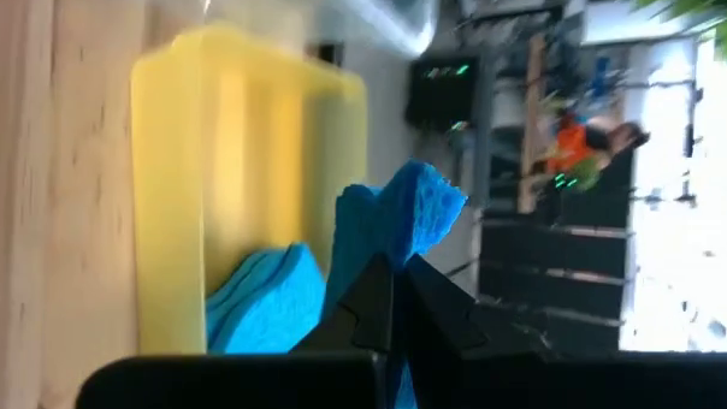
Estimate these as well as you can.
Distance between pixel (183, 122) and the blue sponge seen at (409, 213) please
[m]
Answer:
0.158 m
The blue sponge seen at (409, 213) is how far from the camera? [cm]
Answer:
10.2 cm
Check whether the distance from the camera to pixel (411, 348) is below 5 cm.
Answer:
nope
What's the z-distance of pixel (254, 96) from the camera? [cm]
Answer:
31.6 cm
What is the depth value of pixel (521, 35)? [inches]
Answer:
123.4 in
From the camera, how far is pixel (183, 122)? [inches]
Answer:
8.1 in
